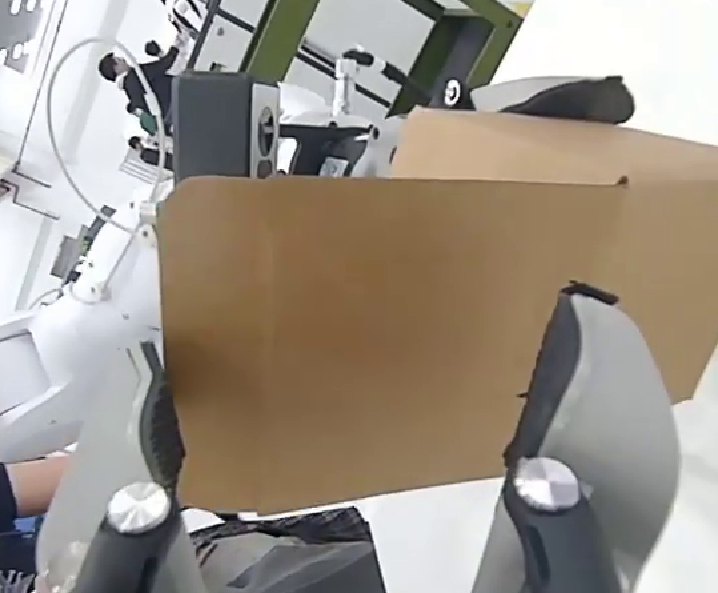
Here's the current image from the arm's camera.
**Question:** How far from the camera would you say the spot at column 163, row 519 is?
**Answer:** The camera is 8.4 cm from the spot at column 163, row 519.

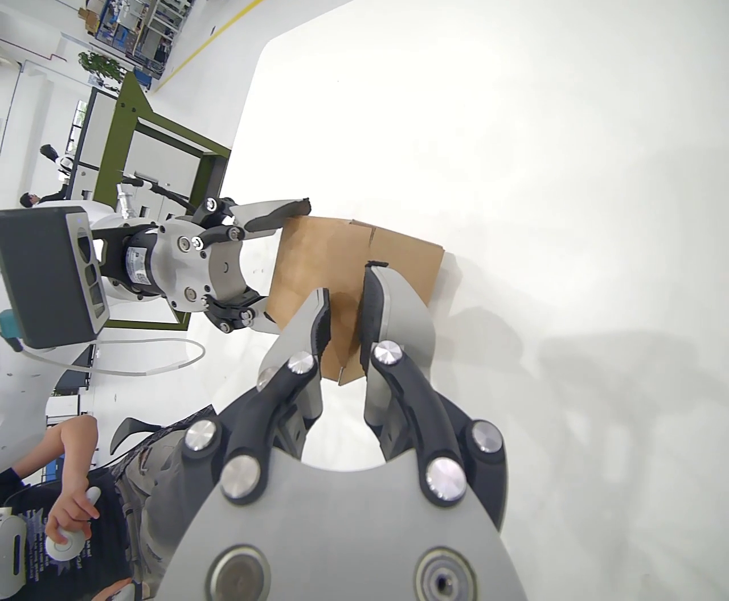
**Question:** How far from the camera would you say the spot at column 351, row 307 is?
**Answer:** The camera is 14.1 cm from the spot at column 351, row 307.

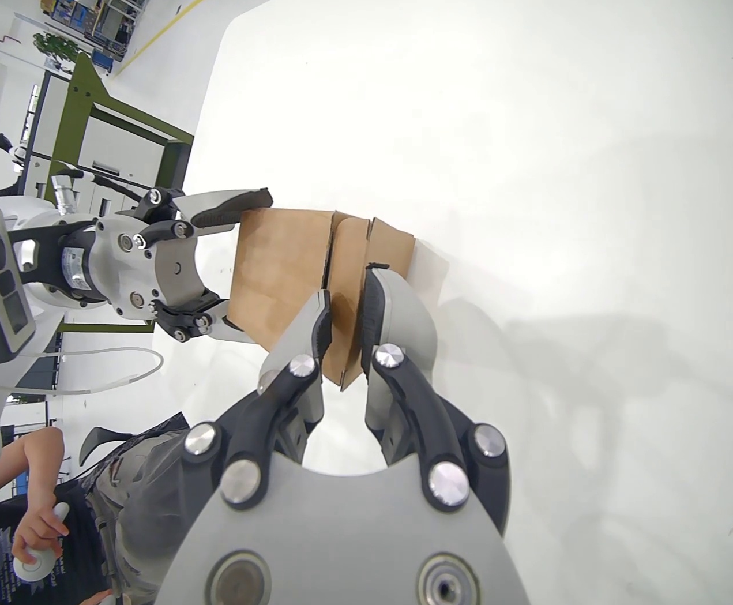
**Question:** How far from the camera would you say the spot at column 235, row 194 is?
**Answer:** The camera is 15.3 cm from the spot at column 235, row 194.

